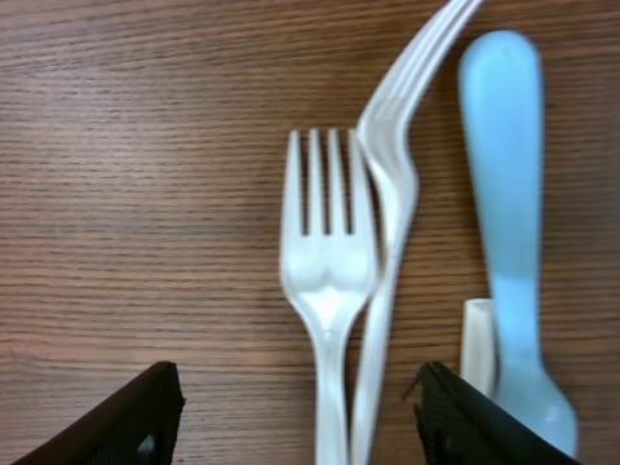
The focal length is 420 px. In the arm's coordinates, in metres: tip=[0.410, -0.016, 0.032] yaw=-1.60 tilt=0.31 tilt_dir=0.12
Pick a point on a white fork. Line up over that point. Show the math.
White fork: at (326, 258)
Where the gripper would land: (305, 325)
Error right in the picture ~ 0.006 m
Error up in the picture ~ 0.022 m
Picture right, in the arm's axes = (cos(yaw), sin(yaw)) = (cos(-1.60), sin(-1.60)) = (-0.029, -1.000)
Picture up, in the arm's axes = (-sin(yaw), cos(yaw)) = (1.000, -0.029)
Move = error right * picture right + error up * picture up = 0.006 * (-0.029, -1.000) + 0.022 * (1.000, -0.029) = (0.022, -0.007) m
New position = tip + move = (0.410, -0.016) + (0.022, -0.007) = (0.432, -0.023) m
Distance to move = sqrt(0.022**2 + (-0.007)**2) = 0.023 m
Lined up before moving (within 0.02 m)? 0.023 >= 0.02, so no
